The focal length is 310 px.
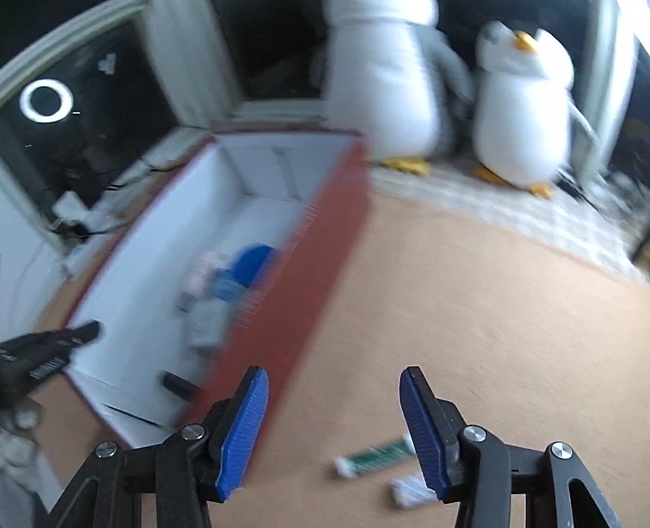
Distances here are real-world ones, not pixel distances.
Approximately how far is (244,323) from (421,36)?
34.4 centimetres

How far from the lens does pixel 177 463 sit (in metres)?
0.06

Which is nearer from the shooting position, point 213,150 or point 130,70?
point 213,150

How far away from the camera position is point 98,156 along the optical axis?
1.510 ft

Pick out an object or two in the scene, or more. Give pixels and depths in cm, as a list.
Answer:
- box [296,286]: 21.5 cm
- cork table [506,306]: 24.4 cm
- small white pack [412,490]: 16.3 cm

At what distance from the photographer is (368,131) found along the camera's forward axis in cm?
35.3

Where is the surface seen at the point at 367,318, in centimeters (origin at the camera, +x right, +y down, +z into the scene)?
(3.8, 4.8, 26.5)

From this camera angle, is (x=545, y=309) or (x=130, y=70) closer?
(x=545, y=309)

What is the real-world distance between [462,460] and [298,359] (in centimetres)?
19.2

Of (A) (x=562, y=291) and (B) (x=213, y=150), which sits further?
(B) (x=213, y=150)

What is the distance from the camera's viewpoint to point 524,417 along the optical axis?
18.2 cm

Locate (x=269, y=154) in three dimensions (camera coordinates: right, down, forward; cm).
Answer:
(-6.3, -12.6, 33.6)

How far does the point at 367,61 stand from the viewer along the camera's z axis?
297 mm

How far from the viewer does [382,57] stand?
286 mm

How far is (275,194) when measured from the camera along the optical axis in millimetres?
389

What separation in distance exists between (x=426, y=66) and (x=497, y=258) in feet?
0.76

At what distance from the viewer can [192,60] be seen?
1.622 ft

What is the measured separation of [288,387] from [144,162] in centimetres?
56.9
